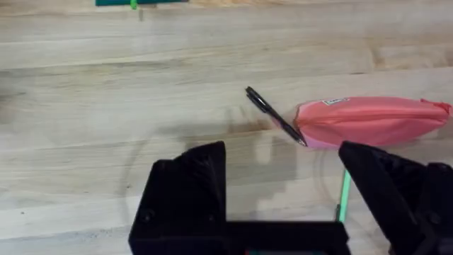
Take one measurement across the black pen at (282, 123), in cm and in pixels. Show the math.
Real size ≈ 14.6 cm
Endpoints: (245, 89), (306, 145)
Apparent size = √((306 - 245)² + (145 - 89)²) = 83 px
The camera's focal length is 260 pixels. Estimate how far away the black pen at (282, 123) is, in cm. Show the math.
Distance = focal length × real size / apparent size = 260 × 14.6 / 83 = 45.7 cm
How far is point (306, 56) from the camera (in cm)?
47.1
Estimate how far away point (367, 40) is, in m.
0.482
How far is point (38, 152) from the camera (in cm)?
42.5
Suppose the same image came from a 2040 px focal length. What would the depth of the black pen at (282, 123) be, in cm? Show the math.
Distance = focal length × real size / apparent size = 2040 × 14.6 / 83 = 358.8 cm
